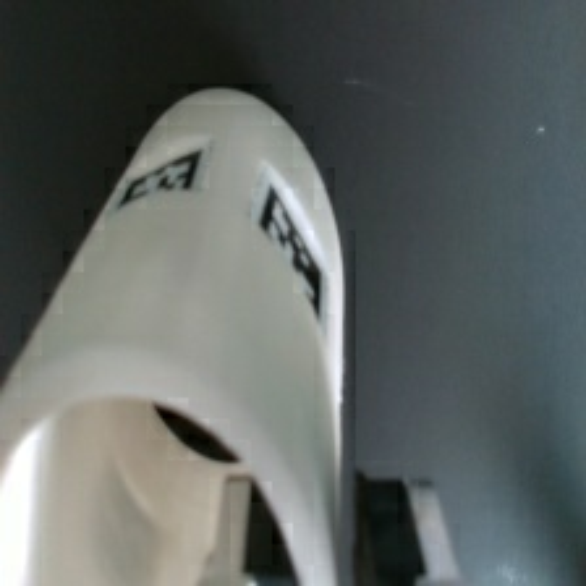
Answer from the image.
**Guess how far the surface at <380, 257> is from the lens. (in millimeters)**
160 millimeters

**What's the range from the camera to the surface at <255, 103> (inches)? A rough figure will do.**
4 inches

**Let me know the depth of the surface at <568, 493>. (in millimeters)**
179 millimeters

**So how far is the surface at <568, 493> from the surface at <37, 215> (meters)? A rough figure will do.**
0.23 meters

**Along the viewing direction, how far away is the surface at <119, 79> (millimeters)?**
148 millimeters

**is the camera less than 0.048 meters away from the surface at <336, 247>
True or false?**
false

